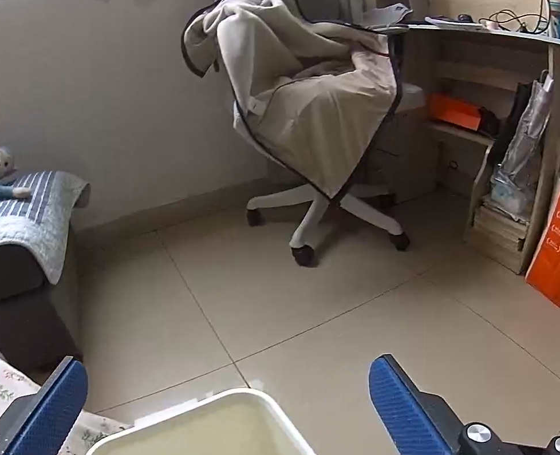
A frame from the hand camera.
Q: Guess how far the spot at pixel x=186, y=179 is from the lens.
A: 132.3 cm
Q: Camera-wise, the spot at pixel x=46, y=442 or the spot at pixel x=351, y=69, which is closer?
A: the spot at pixel x=46, y=442
Q: What's the z-distance of the spot at pixel x=380, y=6 from the camera?
A: 138.3 cm
Q: Which one is more distant from the lens: the spot at pixel x=138, y=4 or the spot at pixel x=276, y=119?
A: the spot at pixel x=138, y=4
Q: What's the as-the-crow-flies distance from the spot at pixel x=186, y=179 to the spot at pixel x=138, y=4?
A: 70.3 cm
Q: distance camera the spot at pixel x=145, y=157
A: 120.8 cm
Q: Measure how far the spot at pixel x=351, y=69 and the spot at pixel x=46, y=442 are from each other.
A: 102.0 cm
